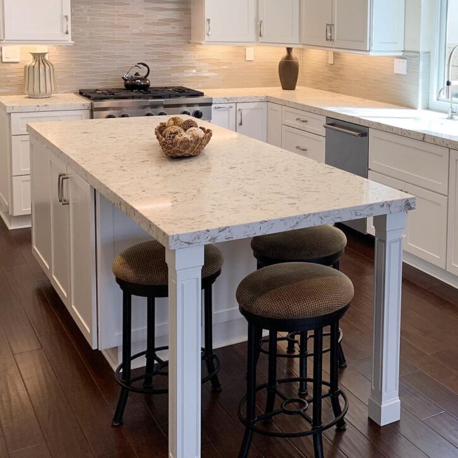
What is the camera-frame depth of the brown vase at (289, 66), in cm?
627.3
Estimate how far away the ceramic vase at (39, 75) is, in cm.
529.7
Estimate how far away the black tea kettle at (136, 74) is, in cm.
572.3
